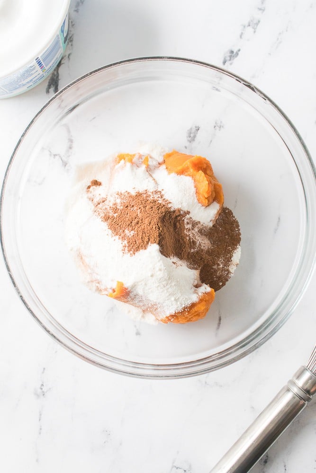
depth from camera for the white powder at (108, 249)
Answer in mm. 432
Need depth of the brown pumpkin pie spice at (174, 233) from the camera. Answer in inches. 17.0
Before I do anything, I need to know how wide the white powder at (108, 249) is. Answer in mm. 116
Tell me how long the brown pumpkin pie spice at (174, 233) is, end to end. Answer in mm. 112
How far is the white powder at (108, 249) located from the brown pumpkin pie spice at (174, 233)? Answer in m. 0.051
